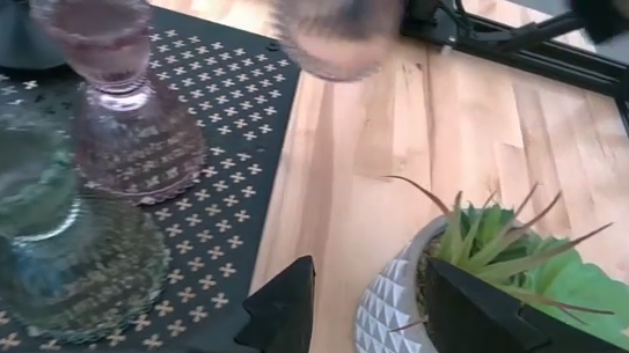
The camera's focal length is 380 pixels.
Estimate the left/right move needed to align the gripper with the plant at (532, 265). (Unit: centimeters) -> 9.7 right
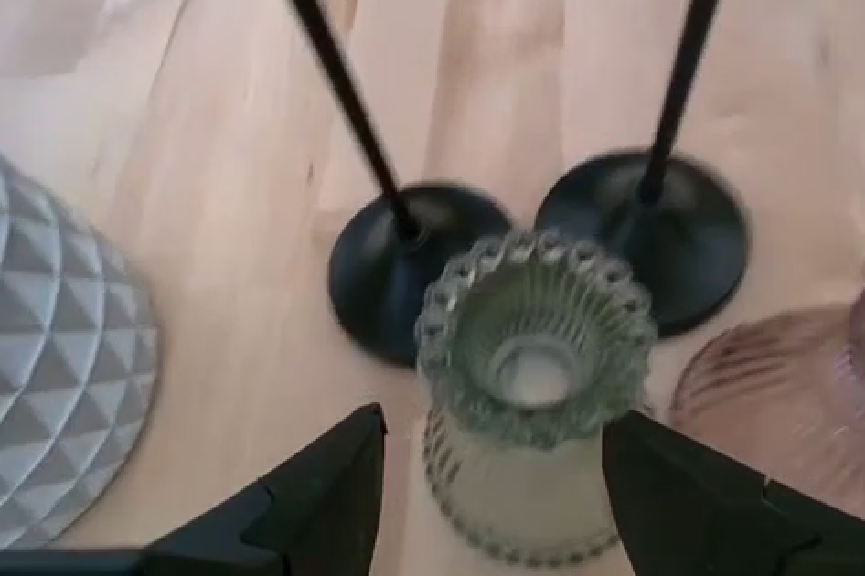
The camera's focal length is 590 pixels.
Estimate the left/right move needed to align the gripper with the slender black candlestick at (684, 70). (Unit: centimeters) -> 4.3 right
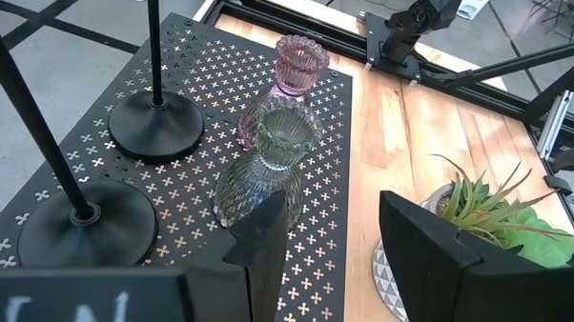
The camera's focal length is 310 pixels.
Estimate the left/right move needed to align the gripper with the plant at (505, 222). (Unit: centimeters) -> 16.7 right
